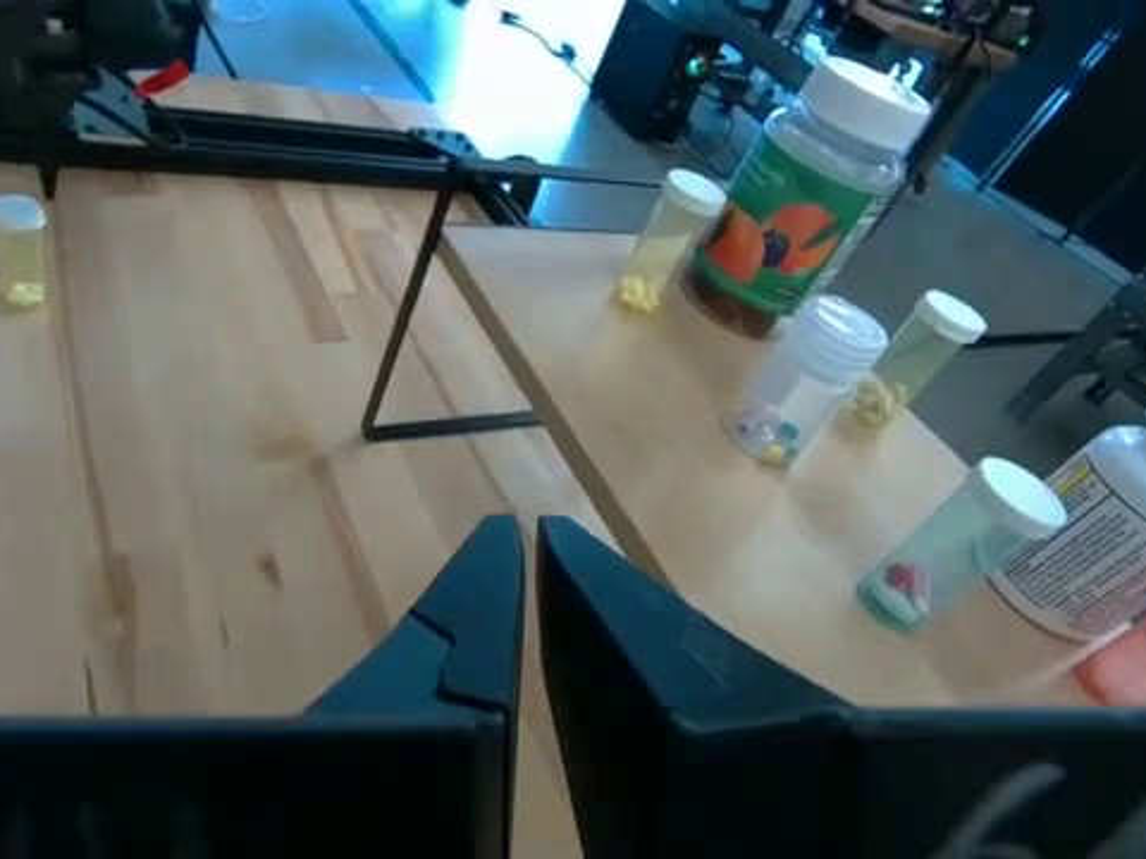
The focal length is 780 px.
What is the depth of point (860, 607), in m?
0.26
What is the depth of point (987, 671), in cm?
25.5
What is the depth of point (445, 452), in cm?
46.4
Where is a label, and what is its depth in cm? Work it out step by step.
Pixel: (796, 223)
Edge pixels: (747, 303), (819, 171)
Apparent size = √((819 − 747)² + (303 − 171)²) = 150 px
Actual size ≈ 6.3 cm
Depth = focal length × actual size / apparent size = 780 × 6.3 / 150 = 32.8 cm
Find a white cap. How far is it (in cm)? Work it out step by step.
Pixel: (853, 96)
Edge pixels: (810, 76), (921, 131)
Apparent size = √((921 − 810)² + (131 − 76)²) = 124 px
Actual size ≈ 5.1 cm
Depth = focal length × actual size / apparent size = 780 × 5.1 / 124 = 32.1 cm
